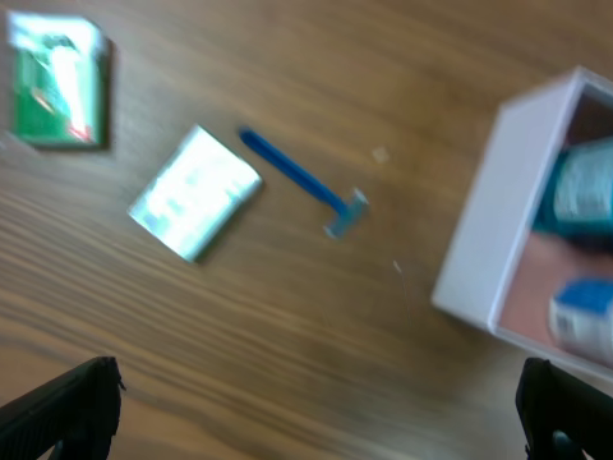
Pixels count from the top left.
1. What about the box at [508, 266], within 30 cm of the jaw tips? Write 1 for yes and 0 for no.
1
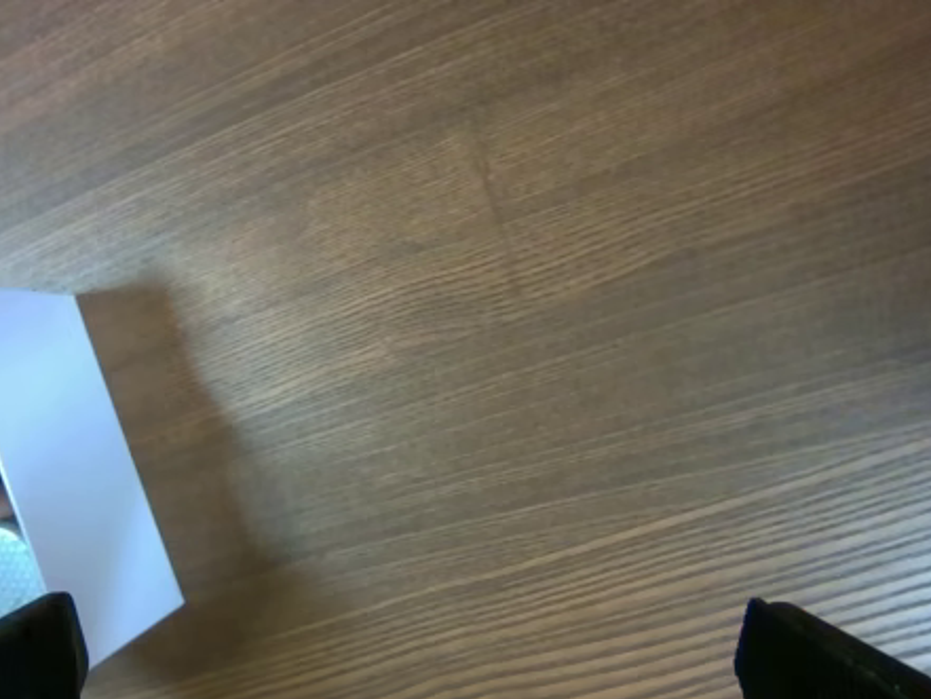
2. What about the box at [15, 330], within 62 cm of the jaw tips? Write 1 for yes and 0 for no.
1
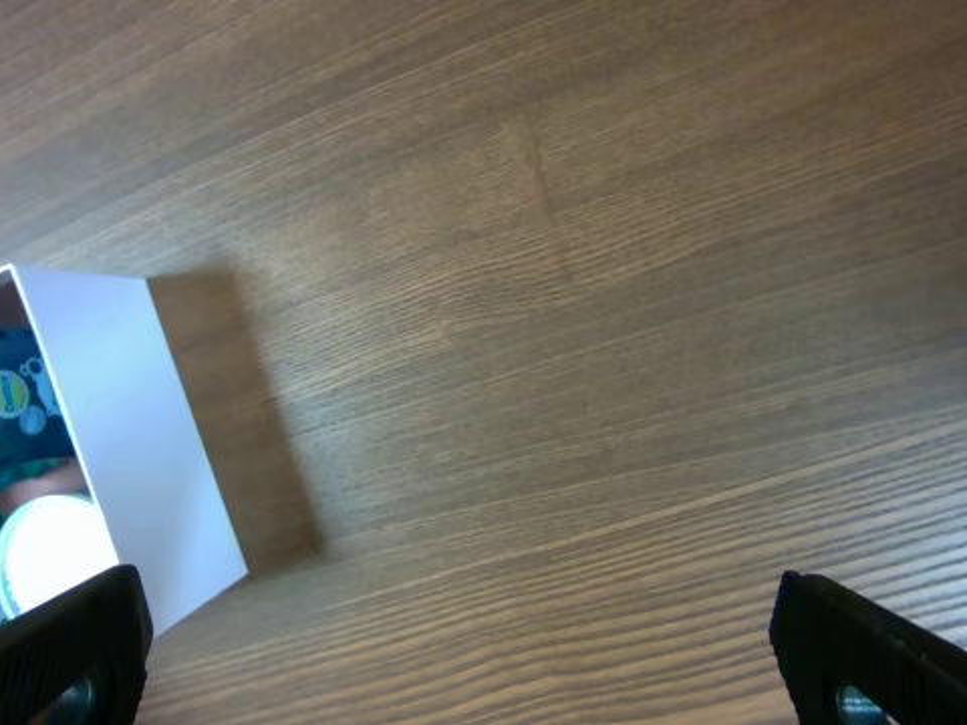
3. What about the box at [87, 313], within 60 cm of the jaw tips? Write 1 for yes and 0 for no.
1
